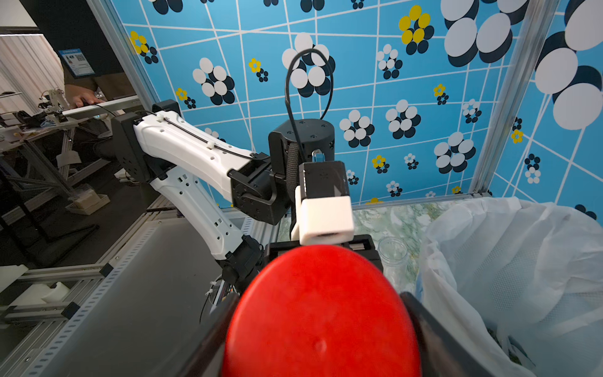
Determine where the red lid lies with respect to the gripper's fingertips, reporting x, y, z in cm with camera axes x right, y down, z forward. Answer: (0.2, -1.0, -2.8)
